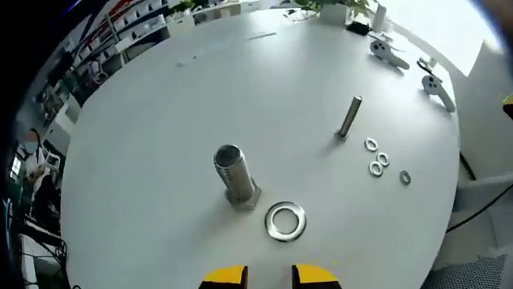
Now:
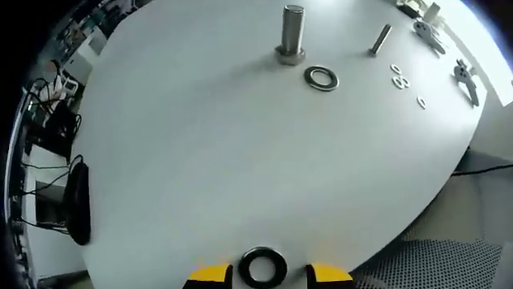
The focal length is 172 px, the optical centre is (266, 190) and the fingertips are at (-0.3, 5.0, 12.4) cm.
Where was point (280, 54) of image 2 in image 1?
[232, 202]
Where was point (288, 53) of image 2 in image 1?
[240, 200]
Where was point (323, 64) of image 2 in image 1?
[285, 192]
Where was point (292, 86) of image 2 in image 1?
[255, 242]
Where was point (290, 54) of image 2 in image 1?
[243, 201]
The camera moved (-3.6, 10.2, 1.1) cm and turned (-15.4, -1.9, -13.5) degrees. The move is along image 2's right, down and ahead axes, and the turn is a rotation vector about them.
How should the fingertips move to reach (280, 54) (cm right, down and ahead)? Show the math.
Match in image 1: (232, 202)
Lens distortion: too large to triangulate
Depth ~ 13.5 cm
Right of the camera ~ 1.3 cm
Down from the camera ~ -13.8 cm
From the fingertips = (right, down, depth) - fingertips = (1.3, -13.8, 13.5) - (-0.3, 5.0, 12.4) = (1.6, -18.8, 1.1) cm
Would closing now pinch that exact spot? no
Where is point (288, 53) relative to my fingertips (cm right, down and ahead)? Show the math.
Match in image 1: (240, 200)
Lens distortion: too large to triangulate
Depth ~ 13.3 cm
Right of the camera ~ 2.1 cm
Down from the camera ~ -13.8 cm
From the fingertips = (right, down, depth) - fingertips = (2.1, -13.8, 13.3) - (-0.3, 5.0, 12.4) = (2.4, -18.8, 0.9) cm
Would closing now pinch that exact spot? no
